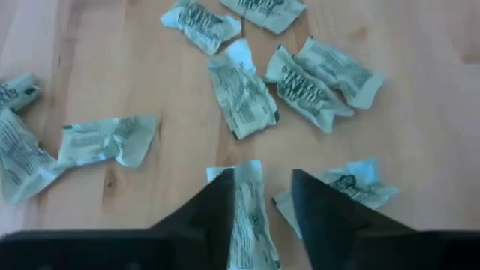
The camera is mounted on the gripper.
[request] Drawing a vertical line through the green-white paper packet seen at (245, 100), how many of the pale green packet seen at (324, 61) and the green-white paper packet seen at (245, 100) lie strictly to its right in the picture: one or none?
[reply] One.
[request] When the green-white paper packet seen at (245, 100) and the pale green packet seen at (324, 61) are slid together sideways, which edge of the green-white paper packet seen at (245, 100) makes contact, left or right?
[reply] Right.
